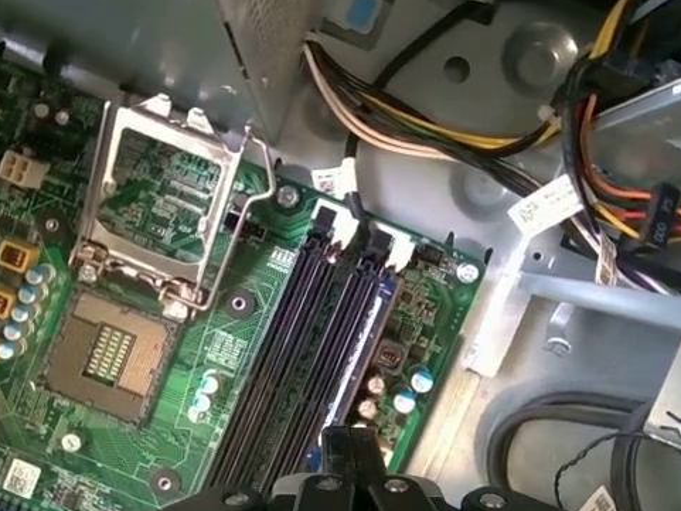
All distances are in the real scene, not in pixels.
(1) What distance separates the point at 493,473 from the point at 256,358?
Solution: approximately 0.107 meters
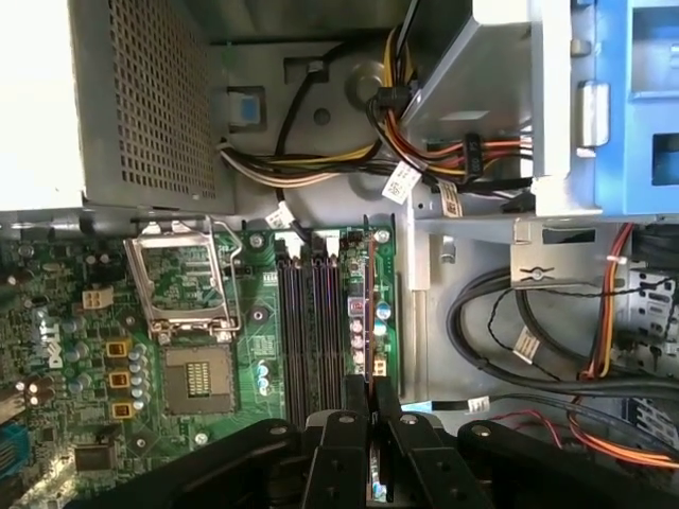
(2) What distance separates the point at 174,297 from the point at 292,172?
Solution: approximately 0.100 meters
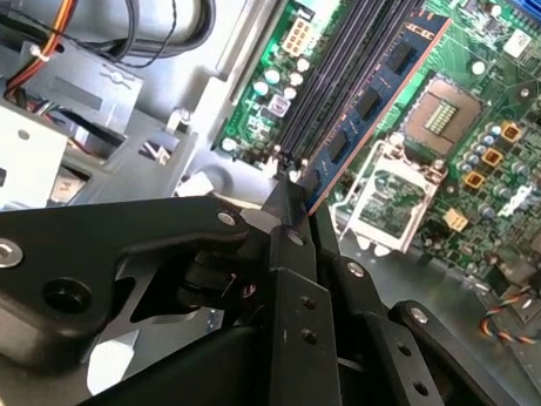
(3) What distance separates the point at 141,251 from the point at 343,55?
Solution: approximately 0.222 meters
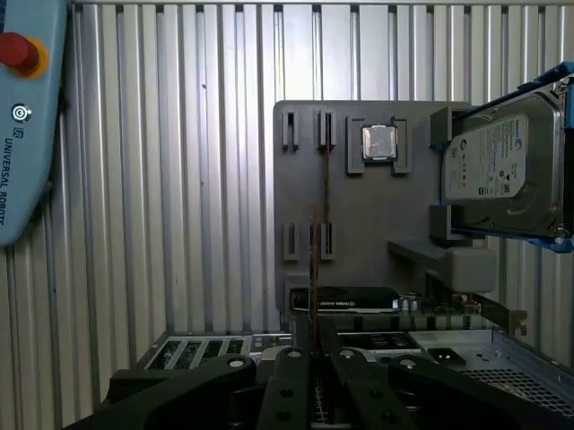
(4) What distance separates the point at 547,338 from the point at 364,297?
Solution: approximately 0.248 meters
